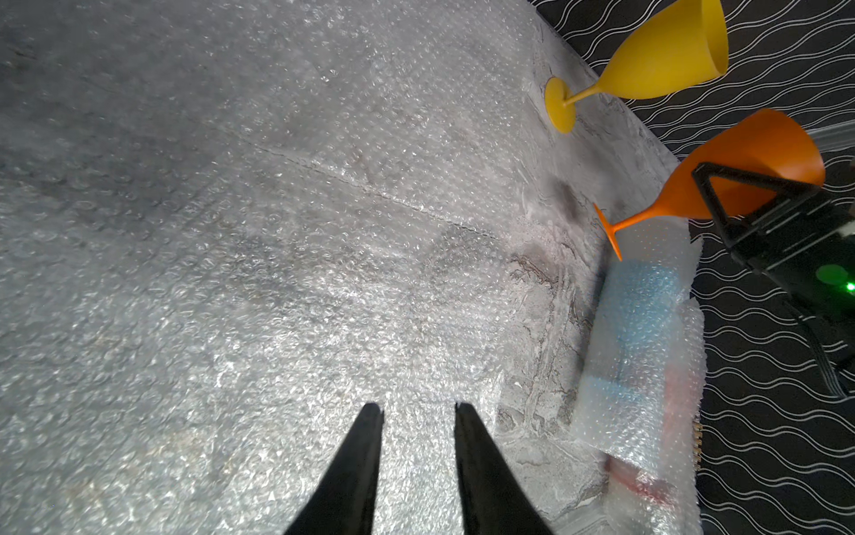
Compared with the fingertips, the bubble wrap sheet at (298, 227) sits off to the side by 3.6 inches to the left.
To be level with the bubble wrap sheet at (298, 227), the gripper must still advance 5.8 inches.
